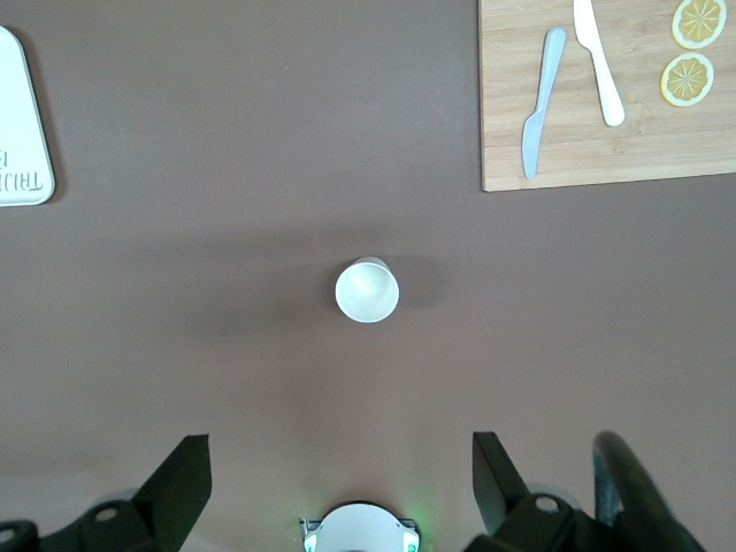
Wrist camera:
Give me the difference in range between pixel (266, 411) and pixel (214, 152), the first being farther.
9.6 centimeters.
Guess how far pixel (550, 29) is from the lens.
52.1 centimeters.
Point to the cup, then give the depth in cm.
(368, 289), 59.1 centimeters
